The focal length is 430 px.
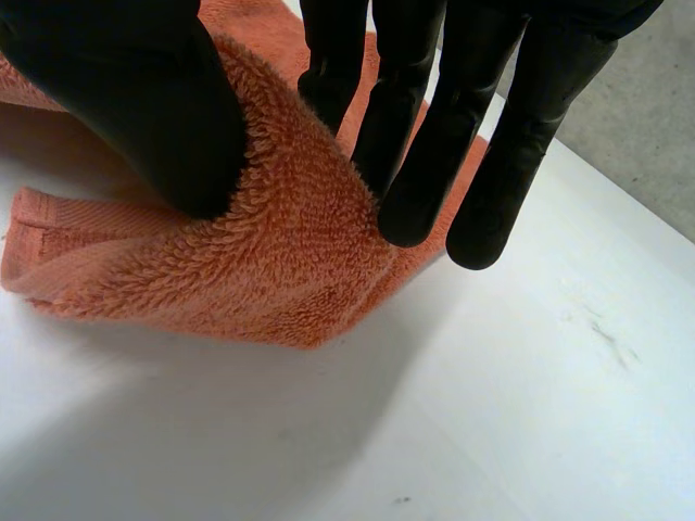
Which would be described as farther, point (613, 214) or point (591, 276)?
point (613, 214)

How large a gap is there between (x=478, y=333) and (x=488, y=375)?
2.3 cm

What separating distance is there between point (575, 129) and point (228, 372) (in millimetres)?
597

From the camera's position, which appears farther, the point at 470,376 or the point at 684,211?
the point at 684,211

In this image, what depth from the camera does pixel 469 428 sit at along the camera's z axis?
17.2 centimetres

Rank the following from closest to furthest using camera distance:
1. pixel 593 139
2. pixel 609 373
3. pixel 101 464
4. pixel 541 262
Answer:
pixel 101 464, pixel 609 373, pixel 541 262, pixel 593 139

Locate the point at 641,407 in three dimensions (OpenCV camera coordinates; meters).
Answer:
(0.163, 0.083, 0.233)

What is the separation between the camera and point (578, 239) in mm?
358

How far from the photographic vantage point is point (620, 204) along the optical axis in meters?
0.503

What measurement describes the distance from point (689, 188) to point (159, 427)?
645 millimetres

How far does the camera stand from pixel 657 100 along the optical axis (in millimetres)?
515

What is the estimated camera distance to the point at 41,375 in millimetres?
117

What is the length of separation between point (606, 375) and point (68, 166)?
0.282m

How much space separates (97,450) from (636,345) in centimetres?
30.5

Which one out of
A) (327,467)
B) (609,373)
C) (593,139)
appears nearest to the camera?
(327,467)

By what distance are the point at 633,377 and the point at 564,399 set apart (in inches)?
2.96

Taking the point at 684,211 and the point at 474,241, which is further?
the point at 684,211

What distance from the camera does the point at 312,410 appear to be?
0.146m

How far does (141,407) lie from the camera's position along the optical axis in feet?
0.403

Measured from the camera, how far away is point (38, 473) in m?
0.103

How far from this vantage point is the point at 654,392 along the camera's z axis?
0.248m

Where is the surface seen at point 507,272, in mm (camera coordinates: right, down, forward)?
(102, 10, 265)

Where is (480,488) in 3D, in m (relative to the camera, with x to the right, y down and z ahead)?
(0.050, 0.085, 0.156)
